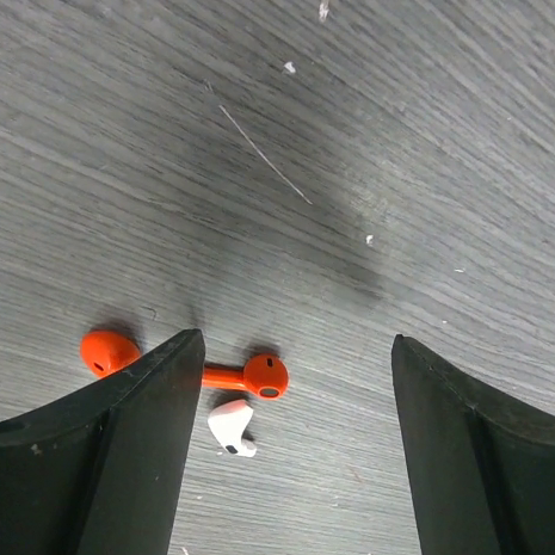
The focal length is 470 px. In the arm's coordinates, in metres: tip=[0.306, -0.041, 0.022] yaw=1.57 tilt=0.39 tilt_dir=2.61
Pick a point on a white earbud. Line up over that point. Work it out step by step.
White earbud: pixel (228, 420)
Where the gripper would land: (288, 322)
Gap right in the image ≈ -0.023 m
Gap up in the image ≈ -0.035 m
Image right, in the arm's axes = (cos(yaw), sin(yaw)) = (cos(1.57), sin(1.57)) = (0.001, 1.000)
Image up, in the arm's axes = (-sin(yaw), cos(yaw)) = (-1.000, 0.001)
Move = gap right × image right + gap up × image up = -0.023 × (0.001, 1.000) + (-0.035) × (-1.000, 0.001) = (0.035, -0.023) m
New position = tip + move = (0.306, -0.041) + (0.035, -0.023) = (0.341, -0.064) m
Length of the move = √(0.035² + (-0.023)²) = 0.042 m
Lined up already (within 0.02 m)? 0.042 ≥ 0.02, so no
